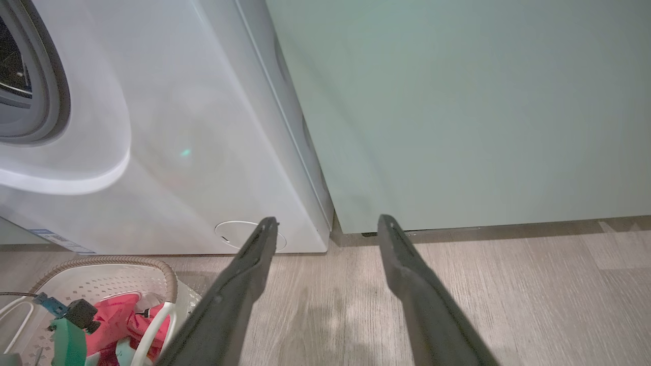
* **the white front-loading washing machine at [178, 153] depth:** 0.25 metres
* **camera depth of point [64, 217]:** 0.40 metres
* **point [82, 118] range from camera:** 0.25 metres
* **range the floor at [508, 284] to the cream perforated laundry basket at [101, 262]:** 0.60 metres
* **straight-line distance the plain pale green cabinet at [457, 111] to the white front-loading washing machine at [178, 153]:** 0.26 metres
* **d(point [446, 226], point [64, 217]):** 0.60 metres
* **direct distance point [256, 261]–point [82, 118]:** 0.30 metres
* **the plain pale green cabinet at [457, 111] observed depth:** 0.19 metres
